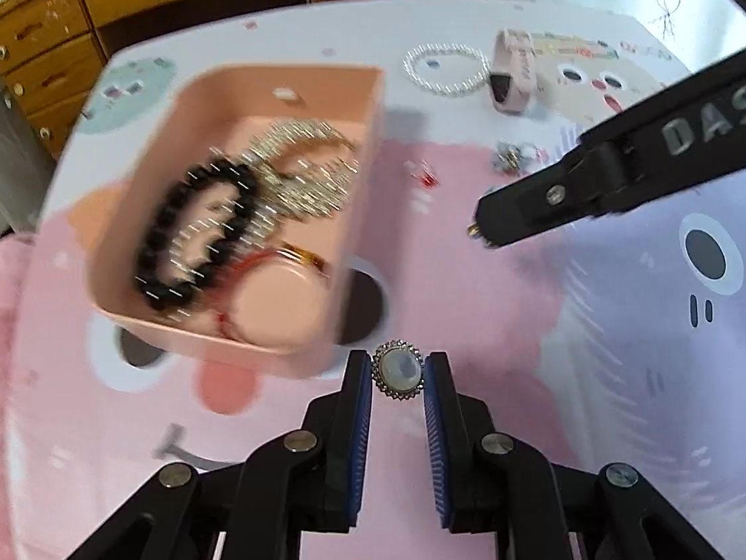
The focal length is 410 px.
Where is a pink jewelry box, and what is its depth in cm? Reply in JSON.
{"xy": [181, 124], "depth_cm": 22.3}
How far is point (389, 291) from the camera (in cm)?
20.8
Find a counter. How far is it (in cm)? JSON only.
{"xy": [624, 377], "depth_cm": 18.4}
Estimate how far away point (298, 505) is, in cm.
6.6
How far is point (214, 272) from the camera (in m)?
0.193
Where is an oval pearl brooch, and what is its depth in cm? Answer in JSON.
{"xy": [396, 372], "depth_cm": 12.7}
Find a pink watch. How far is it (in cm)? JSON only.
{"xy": [516, 77], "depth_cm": 23.8}
